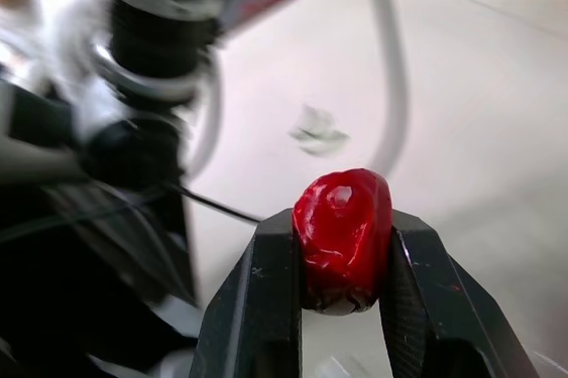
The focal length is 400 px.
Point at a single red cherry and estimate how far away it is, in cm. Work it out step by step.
Position in the image: (340, 235)
Opposite edges: (337, 172), (354, 311)
Size in the image = √((354 − 337)² + (311 − 172)²) = 140 px
True size ≈ 2.7 cm
Distance = focal length × true size / size in the image = 400 × 2.7 / 140 = 7.7 cm
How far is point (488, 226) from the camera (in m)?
0.27
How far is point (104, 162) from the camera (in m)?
0.25
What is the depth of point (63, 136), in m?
0.26
